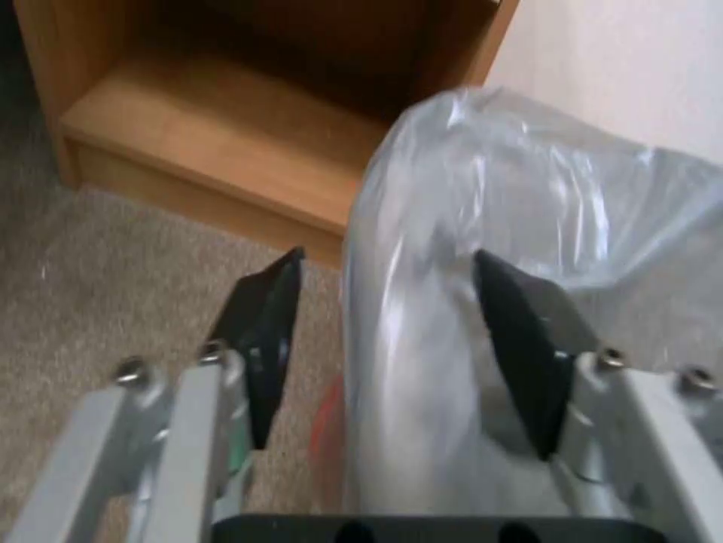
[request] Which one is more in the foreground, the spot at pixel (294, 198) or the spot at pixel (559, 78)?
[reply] the spot at pixel (294, 198)
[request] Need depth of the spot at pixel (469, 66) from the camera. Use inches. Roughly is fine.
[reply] 12 inches
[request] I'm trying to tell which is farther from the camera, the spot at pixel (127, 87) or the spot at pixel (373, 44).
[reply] the spot at pixel (373, 44)
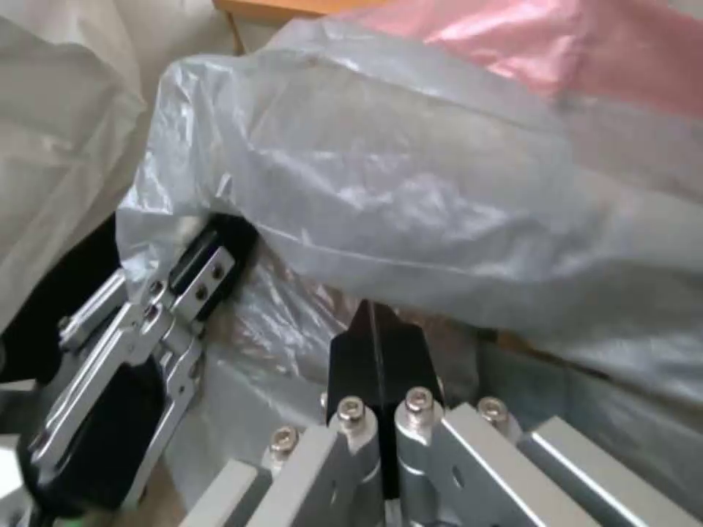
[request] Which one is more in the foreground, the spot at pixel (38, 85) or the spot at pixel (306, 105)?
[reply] the spot at pixel (306, 105)
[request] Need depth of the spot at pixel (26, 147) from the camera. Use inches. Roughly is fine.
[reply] 14 inches
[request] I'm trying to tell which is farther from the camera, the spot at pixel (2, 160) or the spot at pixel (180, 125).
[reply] the spot at pixel (2, 160)
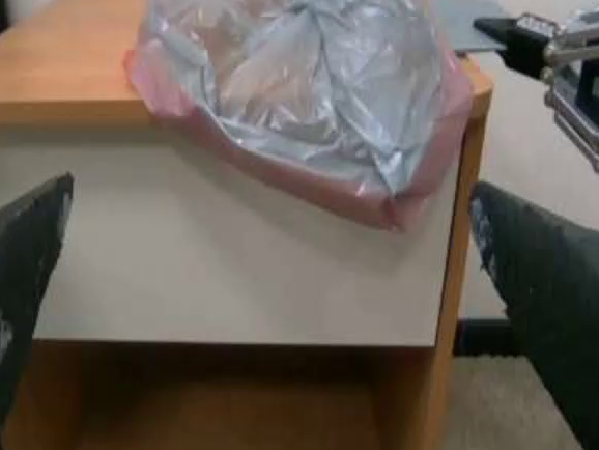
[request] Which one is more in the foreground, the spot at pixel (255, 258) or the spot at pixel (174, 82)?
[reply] the spot at pixel (174, 82)
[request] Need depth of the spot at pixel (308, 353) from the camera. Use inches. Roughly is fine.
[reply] 28 inches
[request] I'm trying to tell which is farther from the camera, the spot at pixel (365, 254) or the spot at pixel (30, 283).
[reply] the spot at pixel (365, 254)
